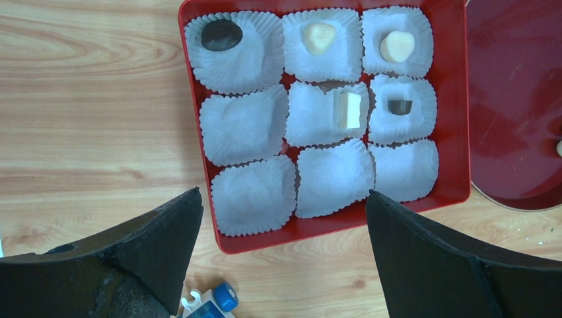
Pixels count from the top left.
Measured from the fingertips, the cream heart @ (319, 33) is 0.189 metres away.
The forward distance from the fingertips along the gripper's axis to the glossy dark red plate @ (513, 39) is 0.249 metres.
Only counting the approach direction, the red tray @ (295, 231) is forward of the fingertip plane by 0.039 metres.
To be level with the chocolate @ (221, 33), the gripper must still advance 0.165 metres.
The sideways correction needed to align the end effector with the red tray @ (295, 231) is 0.011 metres to the right.
